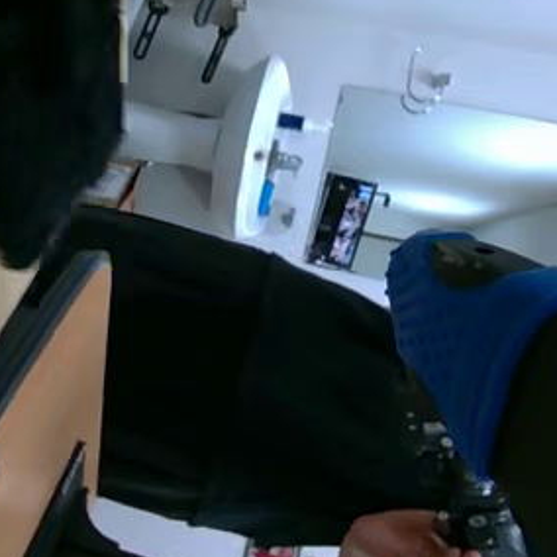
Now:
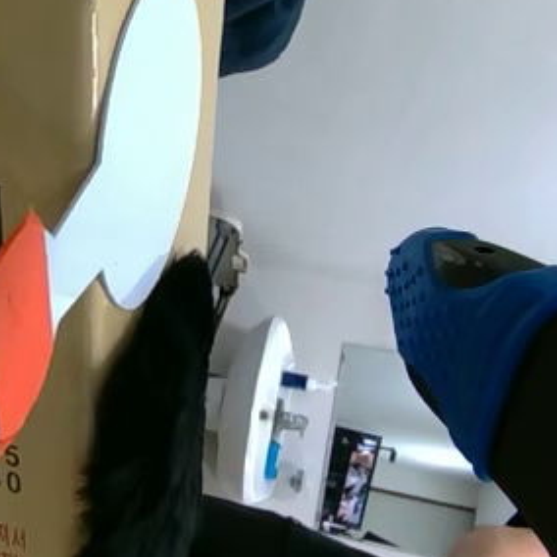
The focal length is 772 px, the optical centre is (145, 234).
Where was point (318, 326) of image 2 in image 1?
[317, 67]
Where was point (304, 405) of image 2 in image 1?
[300, 145]
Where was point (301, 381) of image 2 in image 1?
[297, 122]
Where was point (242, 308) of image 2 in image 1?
[240, 48]
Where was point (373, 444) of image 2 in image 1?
[369, 190]
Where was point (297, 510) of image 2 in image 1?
[284, 245]
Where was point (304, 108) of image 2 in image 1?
out of view
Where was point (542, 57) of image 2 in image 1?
out of view
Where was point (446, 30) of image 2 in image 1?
out of view
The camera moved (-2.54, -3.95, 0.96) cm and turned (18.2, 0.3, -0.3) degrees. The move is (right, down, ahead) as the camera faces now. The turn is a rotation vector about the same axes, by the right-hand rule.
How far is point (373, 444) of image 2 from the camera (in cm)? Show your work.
Same point in image 1: (369, 190)
Lens distortion: small
Without the rotation = (369, 190) rotated by (-18.2, -0.3, 0.3) degrees = (372, 441)
Disparity in y = 441 - 444 = -3 px, too small to triangulate
Depth ≈ 280.4 cm
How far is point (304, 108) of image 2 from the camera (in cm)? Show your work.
Same point in image 1: out of view, so can't triangulate
Depth ≈ 175.3 cm
